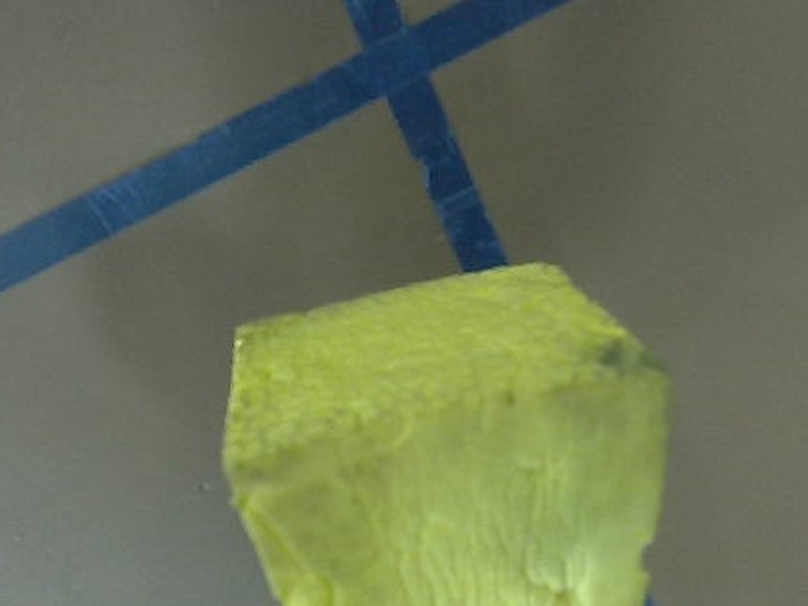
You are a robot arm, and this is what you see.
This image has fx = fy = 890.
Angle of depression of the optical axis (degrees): 68 deg
